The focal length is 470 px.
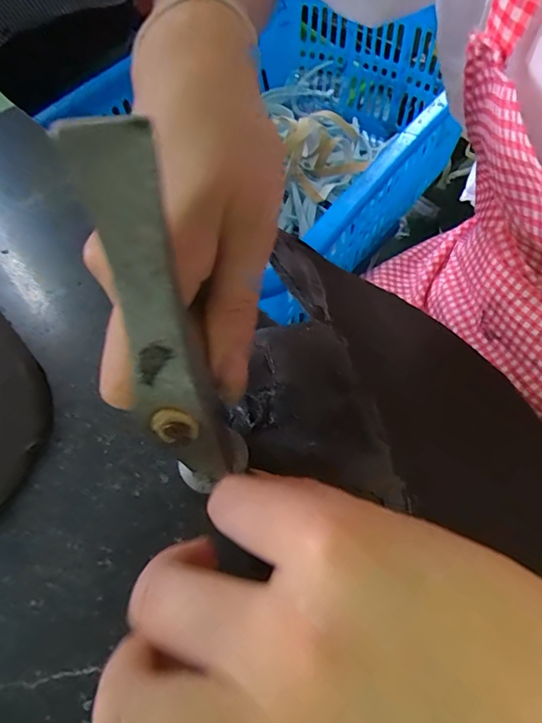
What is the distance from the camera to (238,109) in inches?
6.56

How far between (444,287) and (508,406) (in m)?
0.138

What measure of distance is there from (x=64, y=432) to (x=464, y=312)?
273mm

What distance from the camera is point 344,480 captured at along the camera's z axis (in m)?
0.190

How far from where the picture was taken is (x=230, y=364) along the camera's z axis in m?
0.158

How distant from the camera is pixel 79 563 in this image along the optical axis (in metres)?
0.188

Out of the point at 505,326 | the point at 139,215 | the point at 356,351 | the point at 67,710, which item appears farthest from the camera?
the point at 505,326

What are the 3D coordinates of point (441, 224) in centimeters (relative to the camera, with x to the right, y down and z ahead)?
(47.0, -37.7, 128.5)

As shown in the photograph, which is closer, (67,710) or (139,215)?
(139,215)

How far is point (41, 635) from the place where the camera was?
17.5 centimetres

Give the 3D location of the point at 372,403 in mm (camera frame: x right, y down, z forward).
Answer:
(46, 19, 215)

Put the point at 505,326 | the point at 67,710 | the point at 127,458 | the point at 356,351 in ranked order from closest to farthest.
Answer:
the point at 67,710
the point at 127,458
the point at 356,351
the point at 505,326

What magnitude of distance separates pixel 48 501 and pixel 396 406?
160 millimetres

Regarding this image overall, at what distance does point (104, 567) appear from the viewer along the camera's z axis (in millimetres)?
187

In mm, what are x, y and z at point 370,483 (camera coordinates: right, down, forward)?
(40, 49, 188)

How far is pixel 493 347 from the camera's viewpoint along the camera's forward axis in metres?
0.312

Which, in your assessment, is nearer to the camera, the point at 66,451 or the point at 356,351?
the point at 66,451

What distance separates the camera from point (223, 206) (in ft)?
0.489

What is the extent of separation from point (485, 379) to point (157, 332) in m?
0.205

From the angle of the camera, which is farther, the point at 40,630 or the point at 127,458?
the point at 127,458

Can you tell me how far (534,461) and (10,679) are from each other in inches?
9.22

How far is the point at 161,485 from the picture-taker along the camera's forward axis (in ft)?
0.667
